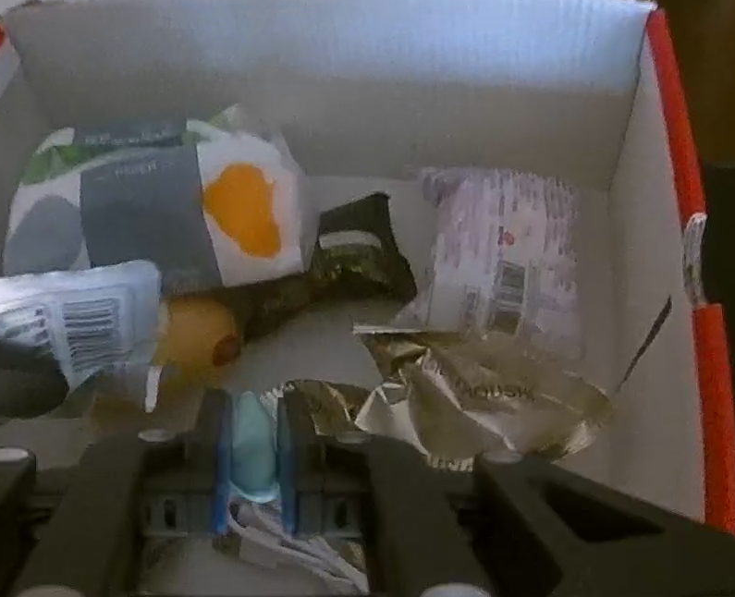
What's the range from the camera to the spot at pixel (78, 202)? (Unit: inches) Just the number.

9.1

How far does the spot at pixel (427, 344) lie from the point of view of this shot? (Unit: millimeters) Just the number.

232

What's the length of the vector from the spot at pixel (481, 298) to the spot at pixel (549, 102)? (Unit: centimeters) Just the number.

8.9

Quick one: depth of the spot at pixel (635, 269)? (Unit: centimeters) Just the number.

24.4

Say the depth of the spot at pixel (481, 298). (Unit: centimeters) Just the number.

24.3

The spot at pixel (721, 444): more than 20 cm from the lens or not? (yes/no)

No.

